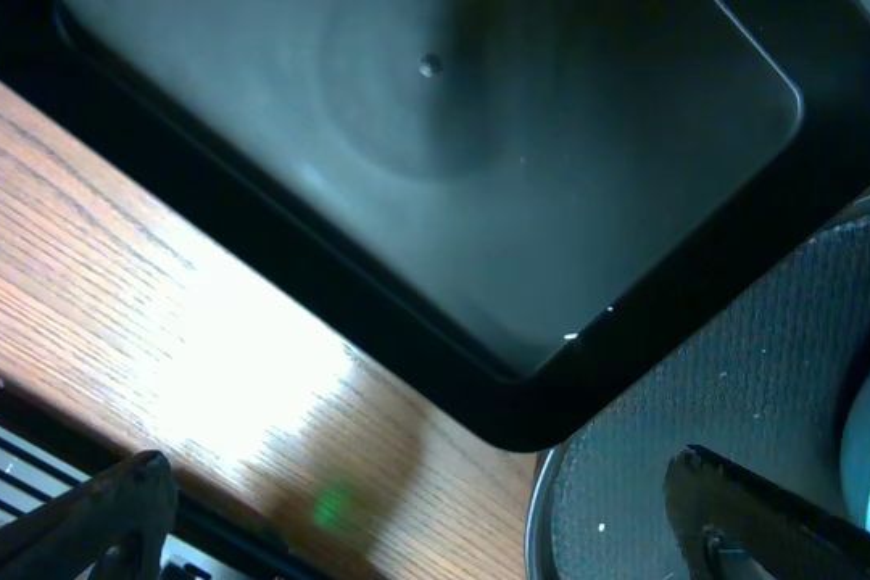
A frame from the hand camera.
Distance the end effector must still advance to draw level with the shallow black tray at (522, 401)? About 12.3 centimetres, forward only.
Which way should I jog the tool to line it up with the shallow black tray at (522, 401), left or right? The shallow black tray at (522, 401)? right.
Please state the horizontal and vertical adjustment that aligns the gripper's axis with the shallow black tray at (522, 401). Shift 4.7 centimetres right and 7.9 centimetres down.
